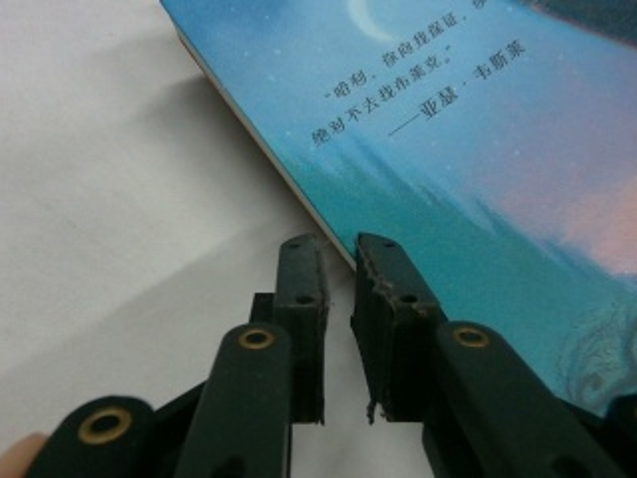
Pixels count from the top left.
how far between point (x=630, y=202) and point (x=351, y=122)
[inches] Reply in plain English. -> The direct distance between point (x=630, y=202) and point (x=351, y=122) works out to 2.6 inches.
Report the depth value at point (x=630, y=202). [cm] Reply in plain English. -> The depth of point (x=630, y=202) is 10.1 centimeters.
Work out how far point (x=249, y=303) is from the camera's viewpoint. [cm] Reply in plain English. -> In camera coordinates, point (x=249, y=303) has a depth of 11.9 centimeters.
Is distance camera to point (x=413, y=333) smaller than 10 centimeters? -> Yes.
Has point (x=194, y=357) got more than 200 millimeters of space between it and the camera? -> No.
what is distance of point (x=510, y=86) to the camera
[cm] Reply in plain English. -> The z-distance from the camera to point (x=510, y=86) is 10.4 centimeters.
